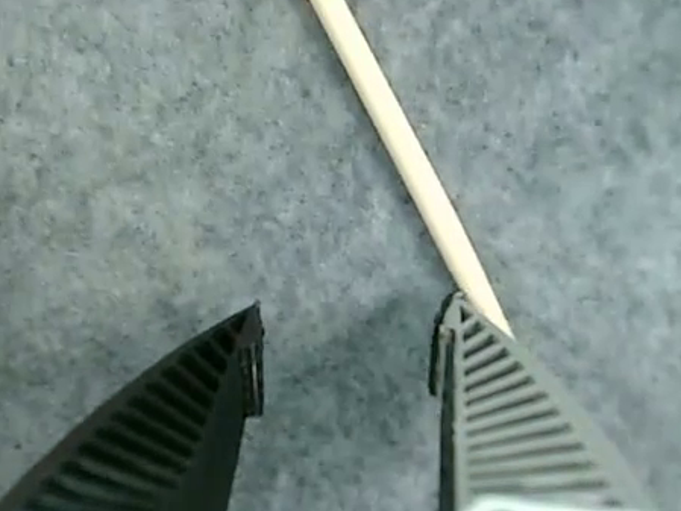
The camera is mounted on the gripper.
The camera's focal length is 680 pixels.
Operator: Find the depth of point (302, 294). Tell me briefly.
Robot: Roughly 13.7 cm.
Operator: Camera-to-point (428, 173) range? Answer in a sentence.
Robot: It's 13.0 cm away.
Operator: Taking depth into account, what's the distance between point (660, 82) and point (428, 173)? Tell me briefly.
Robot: Approximately 4.2 cm.
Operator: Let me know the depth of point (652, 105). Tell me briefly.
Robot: 12.2 cm from the camera.
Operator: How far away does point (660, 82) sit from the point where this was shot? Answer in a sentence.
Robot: I'd estimate 12.1 cm.
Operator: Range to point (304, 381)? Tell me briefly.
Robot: 13.8 cm.
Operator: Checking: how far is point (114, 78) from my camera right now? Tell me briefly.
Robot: Estimated at 14.0 cm.
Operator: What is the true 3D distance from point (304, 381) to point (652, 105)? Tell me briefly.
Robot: Best guess: 8.2 cm.
